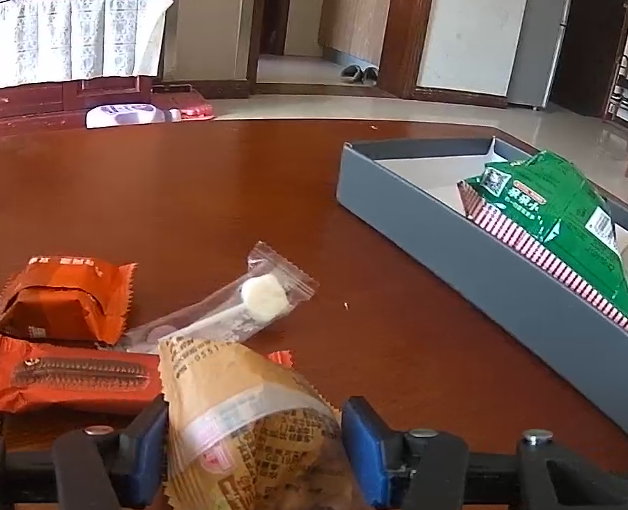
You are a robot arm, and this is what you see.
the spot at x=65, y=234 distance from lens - 28 centimetres
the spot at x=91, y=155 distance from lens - 38 centimetres
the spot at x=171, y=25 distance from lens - 199 centimetres
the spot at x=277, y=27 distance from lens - 346 centimetres
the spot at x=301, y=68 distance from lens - 307 centimetres
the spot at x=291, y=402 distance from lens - 11 centimetres
